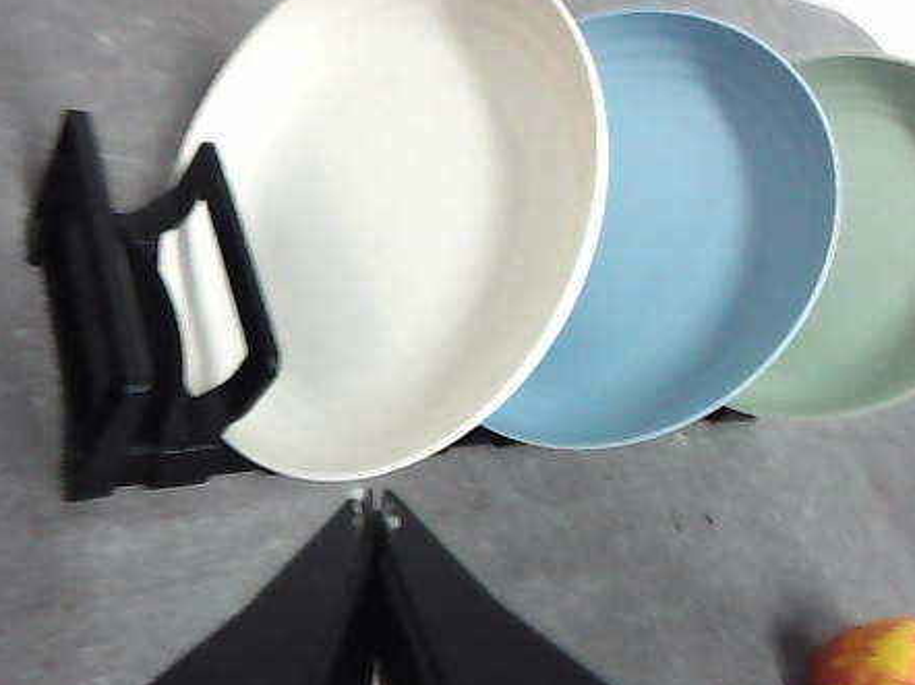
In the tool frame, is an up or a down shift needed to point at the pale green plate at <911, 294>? Down.
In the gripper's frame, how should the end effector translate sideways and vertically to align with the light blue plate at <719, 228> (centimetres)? Right by 14.6 centimetres and down by 2.6 centimetres.
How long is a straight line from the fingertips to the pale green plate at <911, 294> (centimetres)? 44.0 centimetres.
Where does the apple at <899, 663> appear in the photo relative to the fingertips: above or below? Below.
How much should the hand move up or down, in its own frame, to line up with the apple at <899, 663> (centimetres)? Down by 21.1 centimetres.
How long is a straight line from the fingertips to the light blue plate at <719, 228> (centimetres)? 31.0 centimetres.
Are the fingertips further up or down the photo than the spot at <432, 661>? Up.
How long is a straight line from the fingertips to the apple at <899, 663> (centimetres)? 38.6 centimetres.
